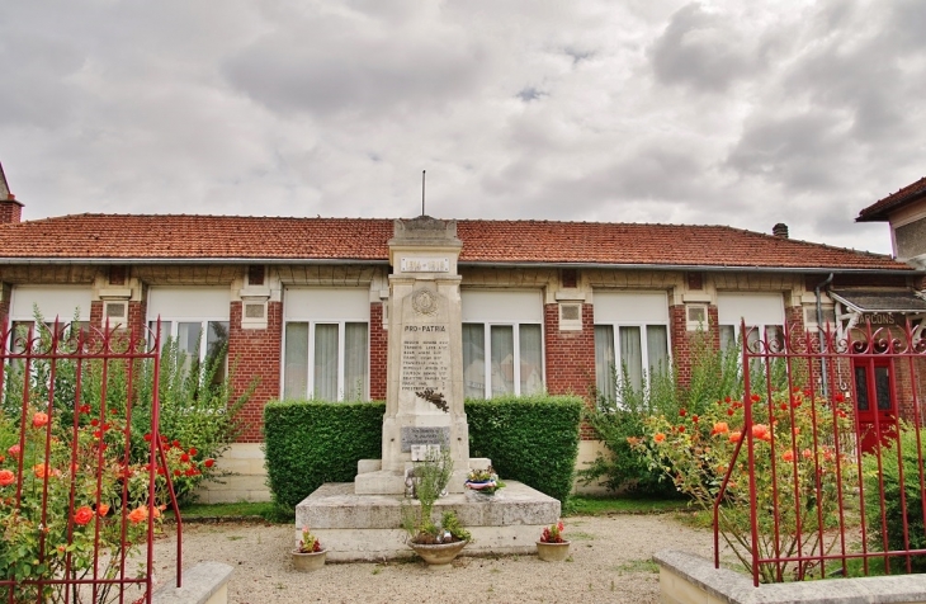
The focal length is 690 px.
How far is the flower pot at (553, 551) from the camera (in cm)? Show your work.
Edges: (537, 551), (569, 551)
True size ~ 33.3 cm
Apparent size = 569 - 537 = 32 px
Depth = focal length * true size / apparent size = 690 * 33.3 / 32 = 718.0 cm
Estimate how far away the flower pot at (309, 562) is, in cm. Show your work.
Edges: (291, 560), (326, 558)
True size ~ 34.6 cm
Apparent size = sqrt((326 - 291)**2 + (560 - 558)**2) = 35 px
Depth = focal length * true size / apparent size = 690 * 34.6 / 35 = 682.1 cm
